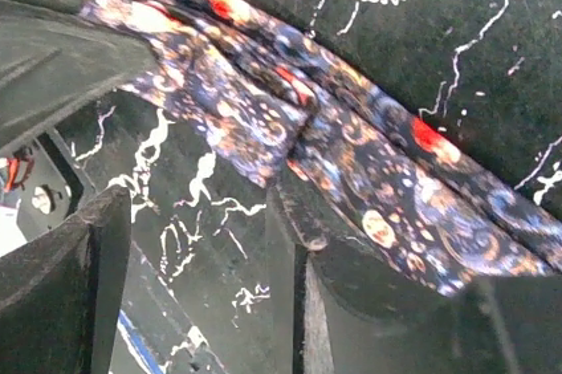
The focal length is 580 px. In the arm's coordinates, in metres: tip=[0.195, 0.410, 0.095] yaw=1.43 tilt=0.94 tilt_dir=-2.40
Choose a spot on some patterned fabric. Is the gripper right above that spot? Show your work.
Patterned fabric: at (272, 97)
Where the gripper would land: (347, 135)
Error right in the image ≈ -0.023 m
Error up in the image ≈ 0.011 m
Image right, in the arm's axes = (cos(yaw), sin(yaw)) = (cos(1.43), sin(1.43)) = (0.140, 0.990)
Image up, in the arm's axes = (-sin(yaw), cos(yaw)) = (-0.990, 0.140)
Move = error right × image right + error up × image up = -0.023 × (0.140, 0.990) + 0.011 × (-0.990, 0.140) = (-0.014, -0.021) m
Goal = tip + move = (0.195, 0.410) + (-0.014, -0.021) = (0.181, 0.389) m
Distance to move = √((-0.014)² + (-0.021)²) = 0.025 m
Lined up (within 0.02 m)? 0.025 ≥ 0.02, so no
